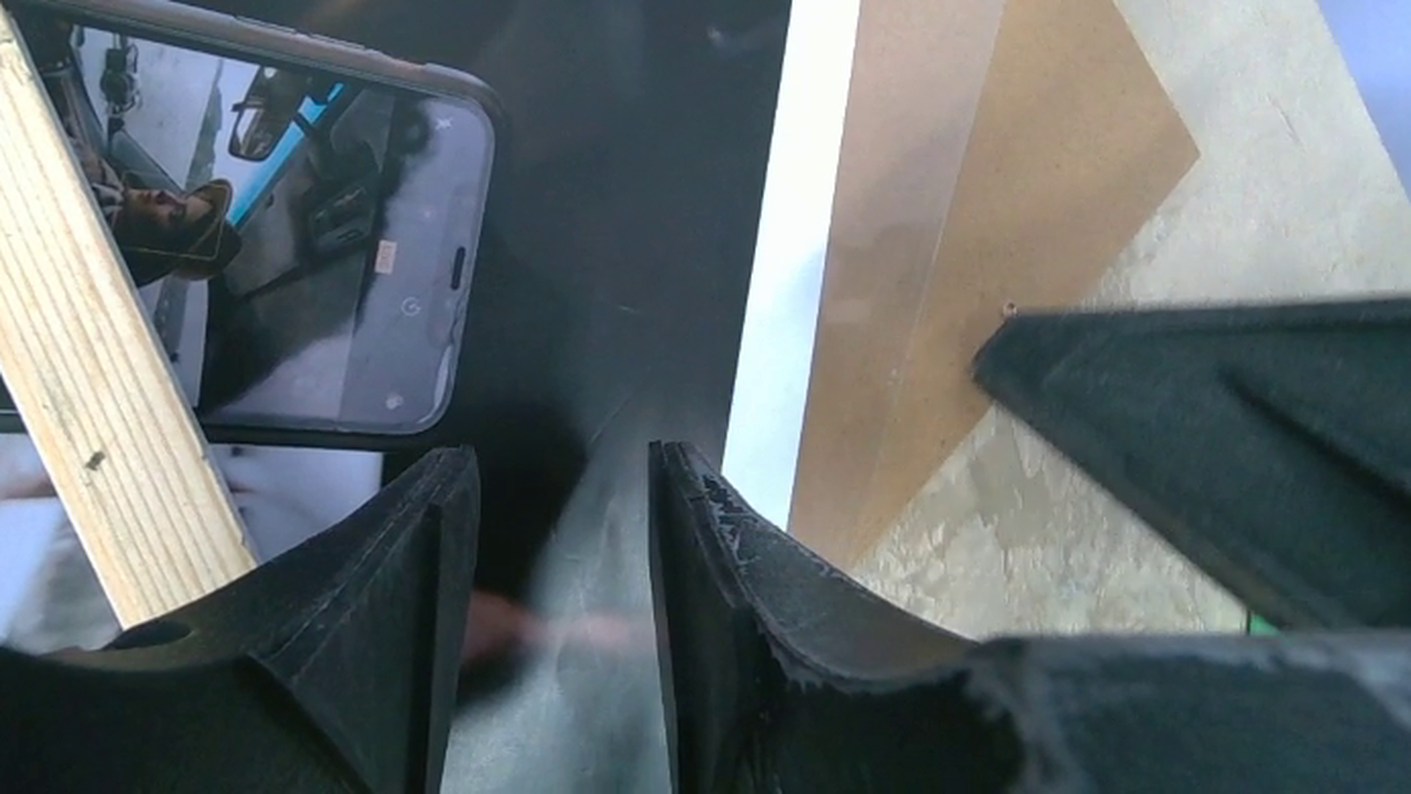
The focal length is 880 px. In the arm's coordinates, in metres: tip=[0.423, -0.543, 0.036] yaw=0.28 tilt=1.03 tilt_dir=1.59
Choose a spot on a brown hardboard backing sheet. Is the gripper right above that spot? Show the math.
Brown hardboard backing sheet: pixel (1080, 157)
Where the gripper would land: (537, 459)
Gap right in the picture ≈ 0.148 m
Gap up in the picture ≈ 0.077 m
Picture right, in the arm's axes = (cos(yaw), sin(yaw)) = (cos(0.28), sin(0.28)) = (0.961, 0.276)
Picture up, in the arm's axes = (-sin(yaw), cos(yaw)) = (-0.276, 0.961)
Move = gap right × picture right + gap up × picture up = 0.148 × (0.961, 0.276) + 0.077 × (-0.276, 0.961) = (0.121, 0.115) m
Goal = tip + move = (0.423, -0.543) + (0.121, 0.115) = (0.544, -0.428) m
Length of the move = √(0.121² + 0.115²) = 0.167 m
Lined up (within 0.02 m)? 0.167 ≥ 0.02, so no
